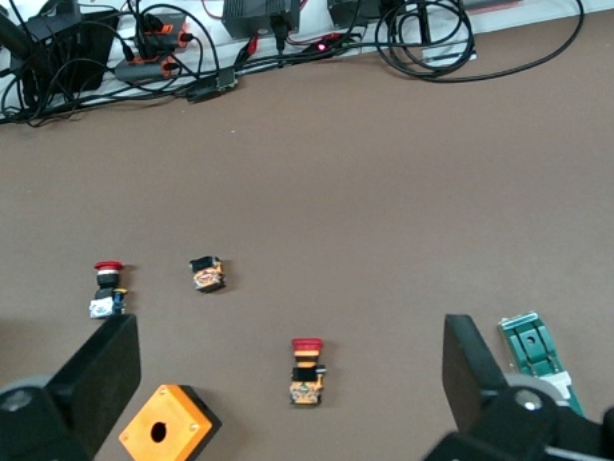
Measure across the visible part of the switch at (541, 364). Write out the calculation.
True size ≈ 4.1 cm
Endpoints: (523, 373), (559, 357)
Apparent size = sqrt((559 - 523)^2 + (373 - 357)^2) = 39 px
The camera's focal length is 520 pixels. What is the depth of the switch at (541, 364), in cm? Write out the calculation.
Distance = focal length * true size / apparent size = 520 * 4.1 / 39 = 54.7 cm
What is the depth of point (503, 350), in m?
0.601
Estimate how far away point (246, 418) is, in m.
0.639
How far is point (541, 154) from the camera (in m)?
0.686
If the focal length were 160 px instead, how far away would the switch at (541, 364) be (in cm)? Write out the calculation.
Distance = focal length * true size / apparent size = 160 * 4.1 / 39 = 16.8 cm
